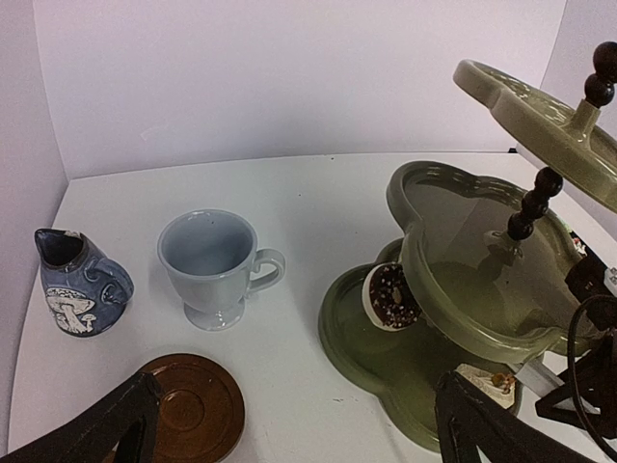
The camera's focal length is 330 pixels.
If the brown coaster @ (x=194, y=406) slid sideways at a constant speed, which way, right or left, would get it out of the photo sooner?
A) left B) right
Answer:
A) left
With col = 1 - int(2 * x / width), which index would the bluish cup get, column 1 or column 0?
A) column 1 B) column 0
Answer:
A) column 1
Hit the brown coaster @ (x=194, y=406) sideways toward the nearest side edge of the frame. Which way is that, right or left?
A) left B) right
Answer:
A) left
